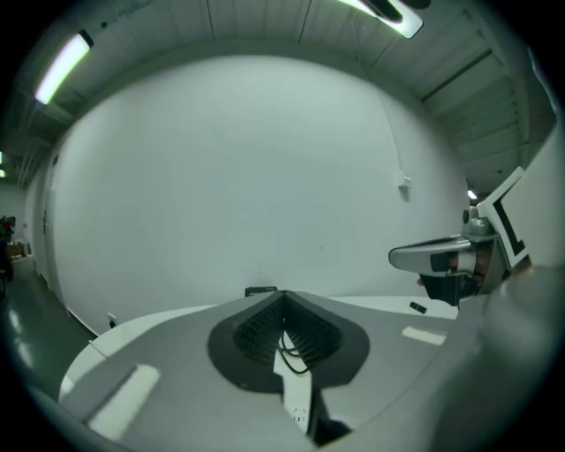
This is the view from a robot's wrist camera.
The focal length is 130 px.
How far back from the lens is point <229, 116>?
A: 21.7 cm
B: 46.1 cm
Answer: B
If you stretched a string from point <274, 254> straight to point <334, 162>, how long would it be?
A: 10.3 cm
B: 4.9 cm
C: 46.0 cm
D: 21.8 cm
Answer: C
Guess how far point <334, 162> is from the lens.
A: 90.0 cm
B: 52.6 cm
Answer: B
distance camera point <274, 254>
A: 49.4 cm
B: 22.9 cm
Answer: A
